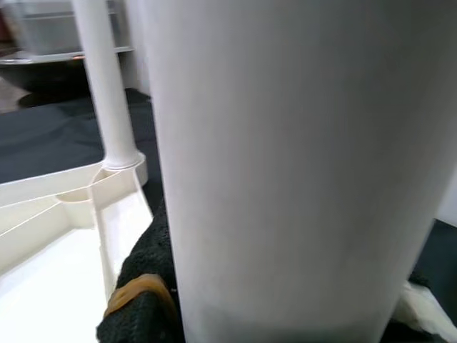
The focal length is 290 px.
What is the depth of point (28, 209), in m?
0.293
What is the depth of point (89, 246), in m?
0.276
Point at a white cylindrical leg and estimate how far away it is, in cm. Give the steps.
Position in the image: (93, 21)
Endpoints: (91, 85), (120, 79)
Span in the image = sqrt((120 - 91)^2 + (85 - 79)^2) = 30 px
True span ≈ 3.1 cm
Depth = focal length * true span / span in the image = 290 * 3.1 / 30 = 30.0 cm
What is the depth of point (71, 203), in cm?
29.3
